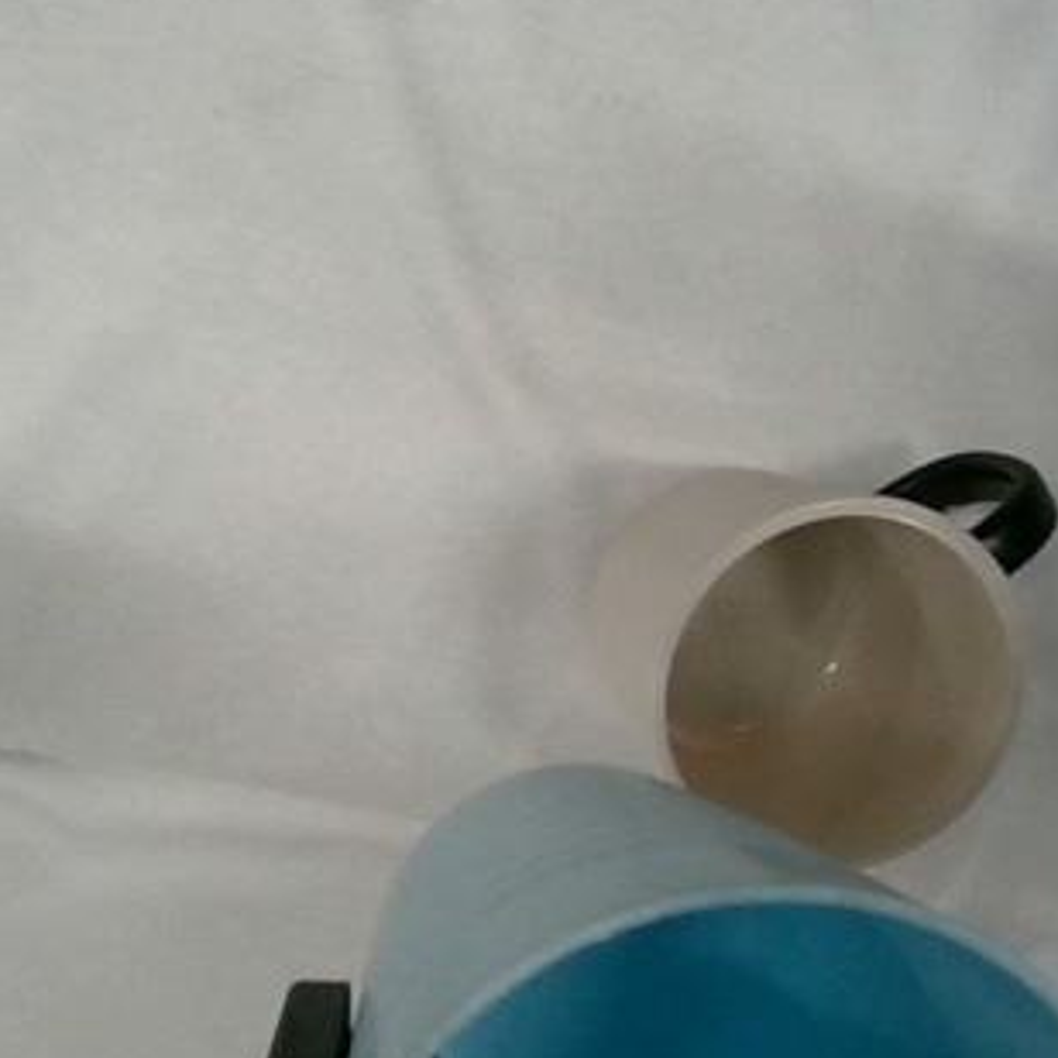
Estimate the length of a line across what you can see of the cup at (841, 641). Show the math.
Actual size ≈ 11.4 cm
Opposite edges: (590, 590), (1021, 678)
Apparent size = √((1021 - 590)² + (678 - 590)²) = 440 px
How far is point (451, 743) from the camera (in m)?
0.393
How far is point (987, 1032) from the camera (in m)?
0.148
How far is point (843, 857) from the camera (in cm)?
36.0
